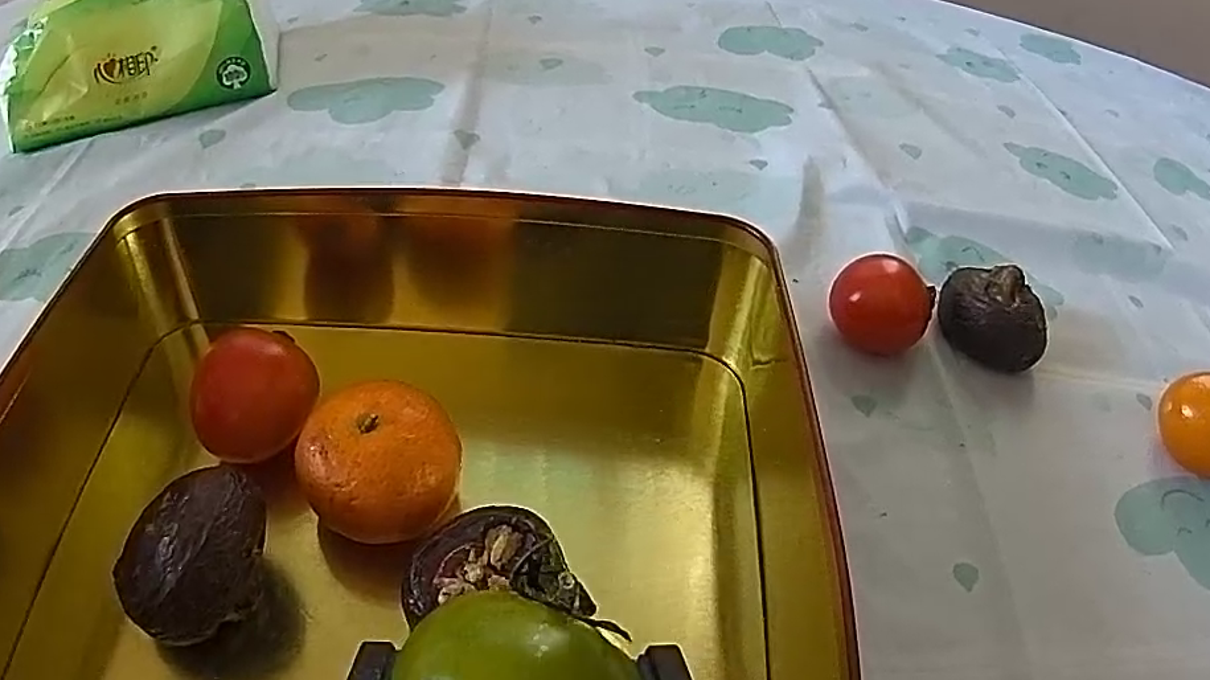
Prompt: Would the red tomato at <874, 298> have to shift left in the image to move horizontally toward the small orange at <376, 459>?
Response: yes

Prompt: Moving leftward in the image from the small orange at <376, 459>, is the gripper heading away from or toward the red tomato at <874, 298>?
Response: away from

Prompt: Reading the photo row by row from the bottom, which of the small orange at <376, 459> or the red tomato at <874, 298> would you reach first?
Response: the small orange

